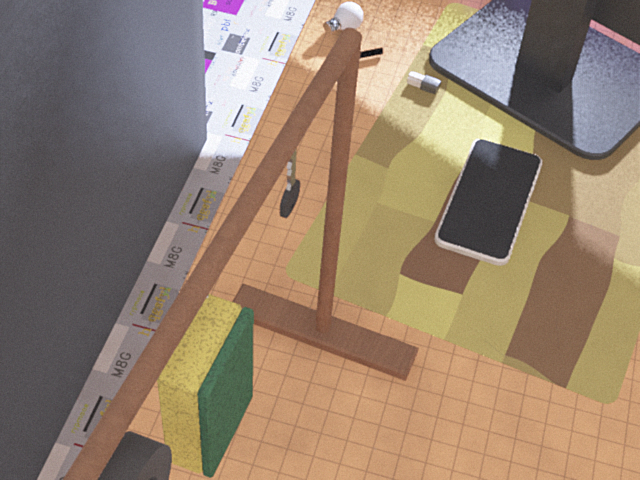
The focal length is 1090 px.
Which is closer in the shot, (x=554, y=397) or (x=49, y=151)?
(x=554, y=397)

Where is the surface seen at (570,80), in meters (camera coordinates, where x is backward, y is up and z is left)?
(-1.118, 0.163, -0.256)

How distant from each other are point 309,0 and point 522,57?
1159mm

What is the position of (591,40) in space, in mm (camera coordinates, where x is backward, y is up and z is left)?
(-1167, 213, -289)

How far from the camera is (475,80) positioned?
1116mm

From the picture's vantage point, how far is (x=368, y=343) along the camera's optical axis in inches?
35.54

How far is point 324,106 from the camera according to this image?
3.593 feet

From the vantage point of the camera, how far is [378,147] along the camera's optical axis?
3.486 ft

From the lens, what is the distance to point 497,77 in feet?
3.68

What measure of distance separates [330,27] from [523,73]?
0.21 metres

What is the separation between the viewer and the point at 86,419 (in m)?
1.58

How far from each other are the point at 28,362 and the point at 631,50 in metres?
0.81

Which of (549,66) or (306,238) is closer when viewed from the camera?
(306,238)

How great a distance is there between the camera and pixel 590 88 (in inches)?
44.03

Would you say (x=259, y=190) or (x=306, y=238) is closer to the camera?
(x=259, y=190)

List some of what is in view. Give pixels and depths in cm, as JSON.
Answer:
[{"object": "plug", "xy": [424, 82], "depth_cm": 110.8}, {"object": "key", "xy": [290, 190], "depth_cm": 64.3}]

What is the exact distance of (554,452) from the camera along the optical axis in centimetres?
86.1

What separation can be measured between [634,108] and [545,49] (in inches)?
4.31
